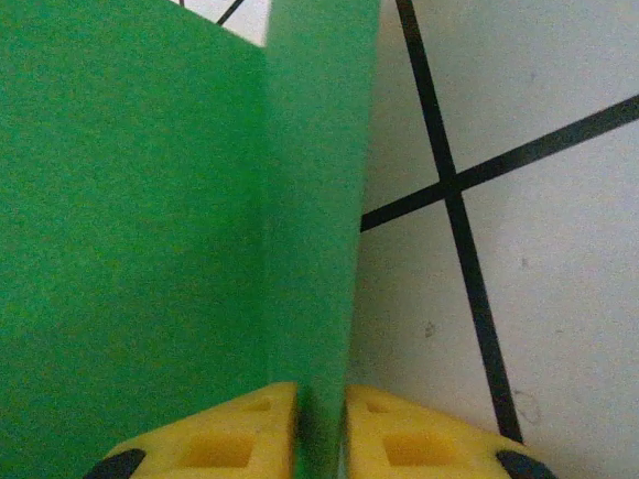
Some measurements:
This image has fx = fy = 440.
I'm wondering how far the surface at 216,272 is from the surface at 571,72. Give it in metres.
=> 0.087 metres.
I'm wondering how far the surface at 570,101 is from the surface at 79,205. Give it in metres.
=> 0.098 metres.
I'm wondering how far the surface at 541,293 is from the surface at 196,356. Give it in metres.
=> 0.077 metres.
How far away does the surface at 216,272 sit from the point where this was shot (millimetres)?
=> 112 millimetres.
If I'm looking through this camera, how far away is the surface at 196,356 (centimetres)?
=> 10.6 centimetres.
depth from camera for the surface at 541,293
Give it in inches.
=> 3.0 inches.
